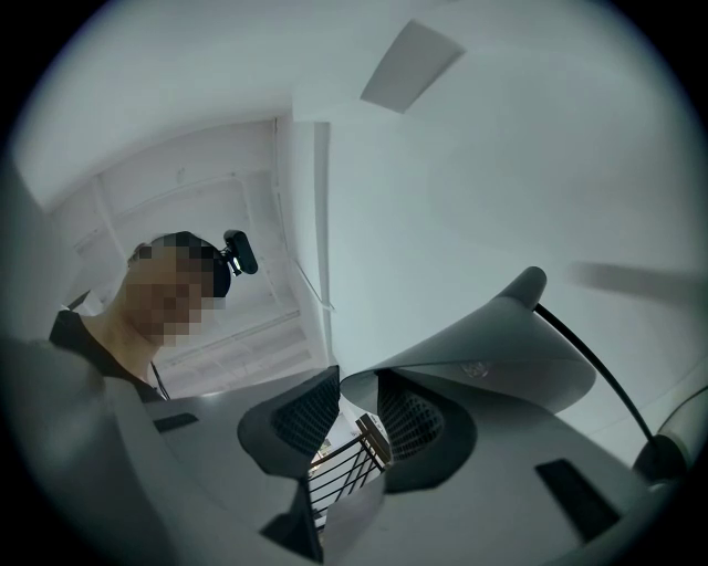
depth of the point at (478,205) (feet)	1
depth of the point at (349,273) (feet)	3
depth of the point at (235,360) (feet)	9
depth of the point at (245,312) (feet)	8
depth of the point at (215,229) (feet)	4
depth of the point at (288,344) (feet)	11
